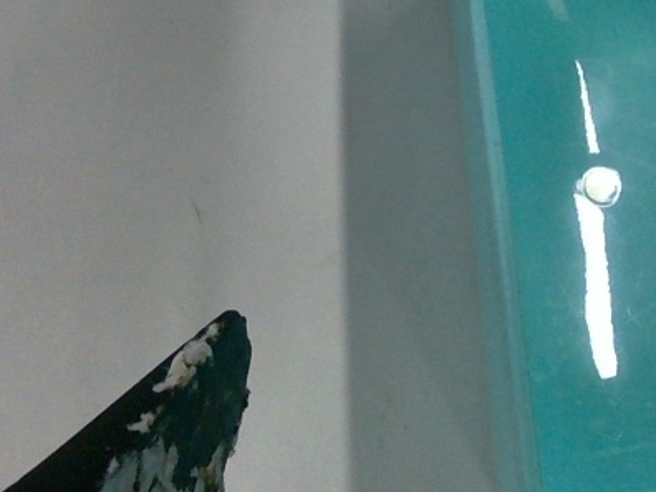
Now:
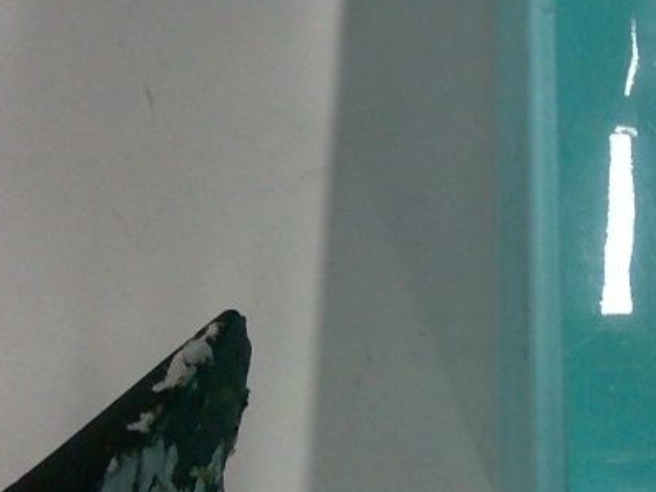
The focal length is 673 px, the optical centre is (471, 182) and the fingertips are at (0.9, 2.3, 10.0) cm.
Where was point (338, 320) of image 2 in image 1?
[366, 376]
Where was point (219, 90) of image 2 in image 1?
[253, 200]
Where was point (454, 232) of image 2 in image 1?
[448, 295]
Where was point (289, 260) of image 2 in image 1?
[323, 332]
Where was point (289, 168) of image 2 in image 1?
[311, 256]
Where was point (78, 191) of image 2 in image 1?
[153, 292]
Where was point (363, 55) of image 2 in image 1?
[361, 161]
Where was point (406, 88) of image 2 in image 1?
[398, 184]
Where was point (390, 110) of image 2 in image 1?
[387, 203]
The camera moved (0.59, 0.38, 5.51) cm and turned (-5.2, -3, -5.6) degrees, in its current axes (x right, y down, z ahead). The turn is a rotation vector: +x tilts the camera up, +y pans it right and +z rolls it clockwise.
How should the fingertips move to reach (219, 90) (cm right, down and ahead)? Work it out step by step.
Same point in image 1: (253, 200)
Lens distortion: small
Corrected for the turn = (253, 200) rotated by (5.2, 3, 5.6) degrees = (293, 120)
Shift in x = 293 - 219 = 74 px
Pixels from centre = 293 - 471 = -178 px
Depth = (focal length * move right - pixels from centre * move ahead) / shift = (673 * 0.59 - (-178) * 5.51) / 74 = (397.07 - (-980.78)) / 74 = 1377.85 / 74 = 18.6 cm
Right of the camera = (x - centre x) * depth / focal length = (219 - 471) * 18.6 / 673 = -7.0 cm
Down from the camera = (y - centre y) * depth / focal length = (90 - 182) * 18.6 / 673 = -2.5 cm
From the fingertips = (right, down, depth) - fingertips = (-7.0, -2.5, 18.6) - (0.9, 2.3, 10.0) = (-7.9, -4.8, 8.6) cm
If I closed now, would that point be between the fingertips? no
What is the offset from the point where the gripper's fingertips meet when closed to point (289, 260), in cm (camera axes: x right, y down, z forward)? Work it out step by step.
Same point in image 1: (323, 332)
Lens distortion: small
Corrected for the turn = (323, 332) rotated by (5.2, 3, 5.6) degrees = (351, 255)
Shift in x = 351 - 289 = 62 px
Pixels from centre = 351 - 471 = -120 px
Depth = (focal length * move right - pixels from centre * move ahead) / shift = (673 * 0.59 - (-120) * 5.51) / 62 = (397.07 - (-661.2)) / 62 = 1058.27 / 62 = 17.1 cm
Right of the camera = (x - centre x) * depth / focal length = (289 - 471) * 17.1 / 673 = -4.6 cm
Down from the camera = (y - centre y) * depth / focal length = (260 - 182) * 17.1 / 673 = 2.0 cm
From the fingertips = (right, down, depth) - fingertips = (-4.6, 2.0, 17.1) - (0.9, 2.3, 10.0) = (-5.5, -0.3, 7.1) cm
If I closed now, would that point be between the fingertips? no
